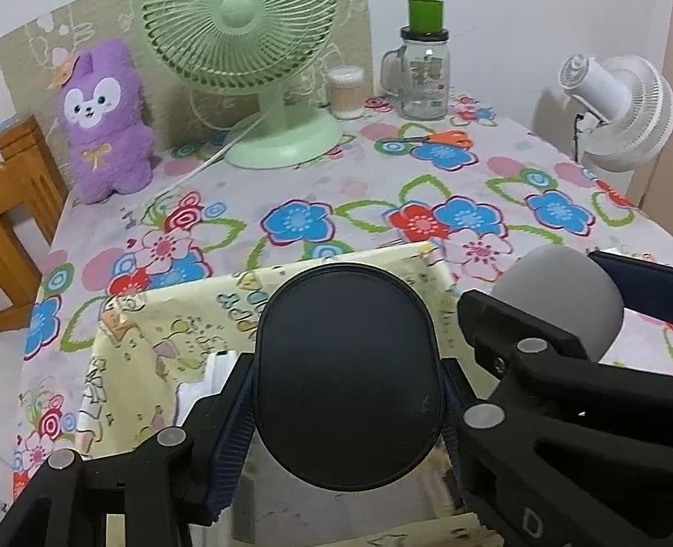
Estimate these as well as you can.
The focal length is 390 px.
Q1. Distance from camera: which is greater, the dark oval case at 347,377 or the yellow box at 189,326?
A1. The yellow box.

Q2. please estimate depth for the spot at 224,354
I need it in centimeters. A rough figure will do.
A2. 23 centimeters.

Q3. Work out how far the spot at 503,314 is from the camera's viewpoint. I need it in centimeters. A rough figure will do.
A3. 10 centimeters.

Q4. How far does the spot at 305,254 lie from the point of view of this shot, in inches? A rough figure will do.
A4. 14 inches.

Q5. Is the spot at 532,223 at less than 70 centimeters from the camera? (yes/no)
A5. Yes.

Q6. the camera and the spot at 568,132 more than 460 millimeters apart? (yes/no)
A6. Yes.

